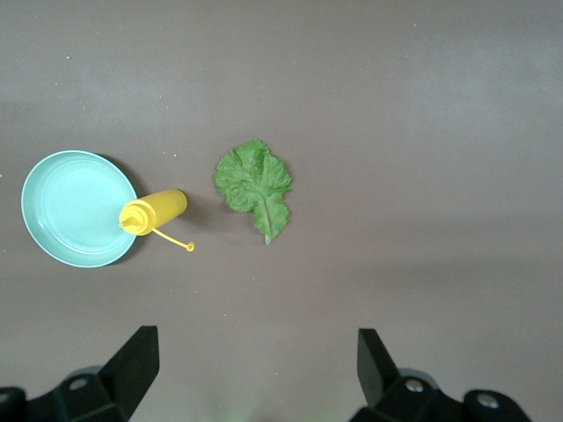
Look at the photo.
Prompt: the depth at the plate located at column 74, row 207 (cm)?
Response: Approx. 57.9 centimetres

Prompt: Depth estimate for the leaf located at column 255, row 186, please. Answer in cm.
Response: Approx. 55.7 centimetres

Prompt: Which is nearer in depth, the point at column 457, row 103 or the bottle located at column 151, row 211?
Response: The bottle located at column 151, row 211

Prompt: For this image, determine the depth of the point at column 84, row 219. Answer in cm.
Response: Approx. 58.2 centimetres

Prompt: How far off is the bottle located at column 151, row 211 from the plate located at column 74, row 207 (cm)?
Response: Approx. 23.4 centimetres

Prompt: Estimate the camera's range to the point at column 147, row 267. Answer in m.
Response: Approx. 0.602 metres

